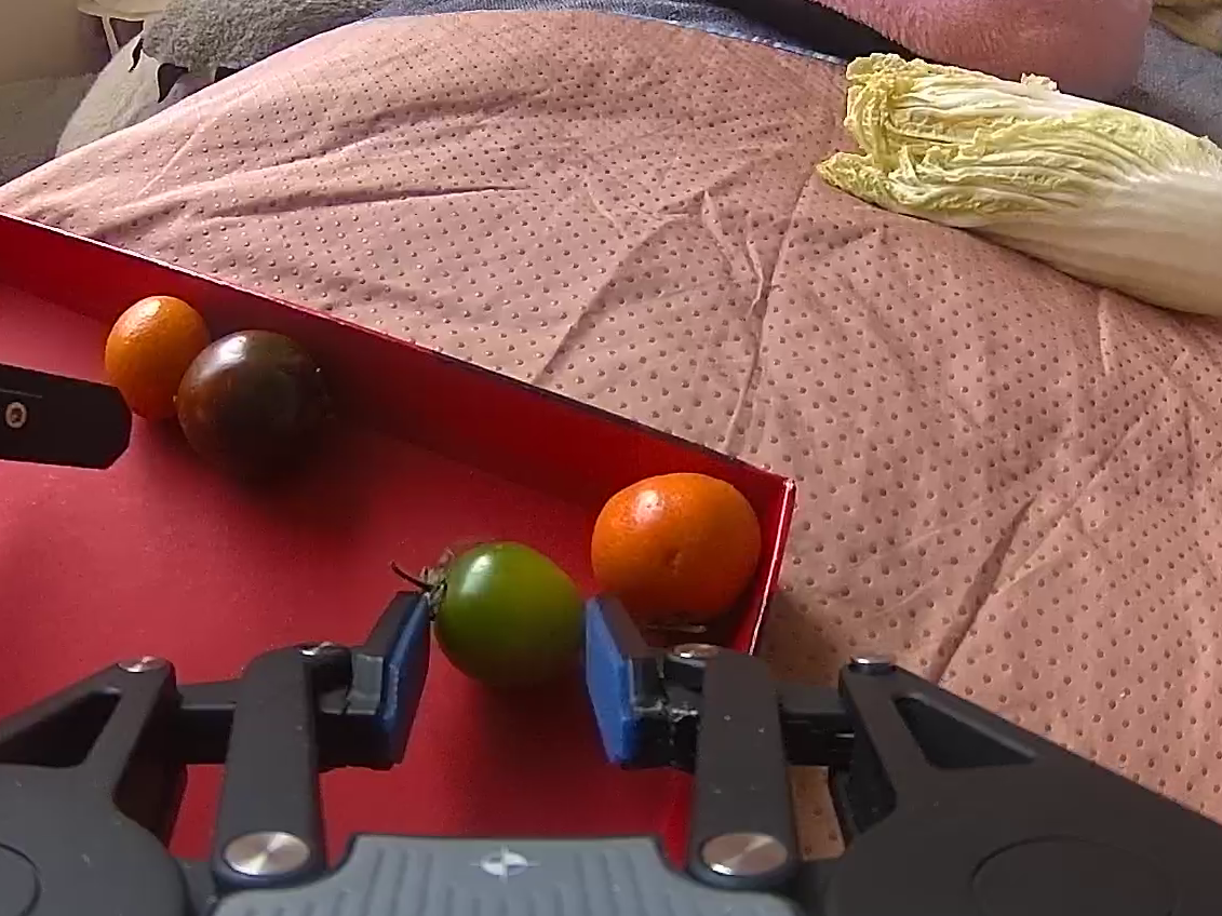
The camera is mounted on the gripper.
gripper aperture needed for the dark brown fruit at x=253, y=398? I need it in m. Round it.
about 0.04 m
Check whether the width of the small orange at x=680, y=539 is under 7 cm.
yep
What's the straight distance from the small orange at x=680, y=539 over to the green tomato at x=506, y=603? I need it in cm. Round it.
about 4 cm
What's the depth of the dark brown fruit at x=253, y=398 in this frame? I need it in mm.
about 197 mm
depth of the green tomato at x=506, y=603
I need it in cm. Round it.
about 14 cm
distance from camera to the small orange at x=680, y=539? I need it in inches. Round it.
about 7 in
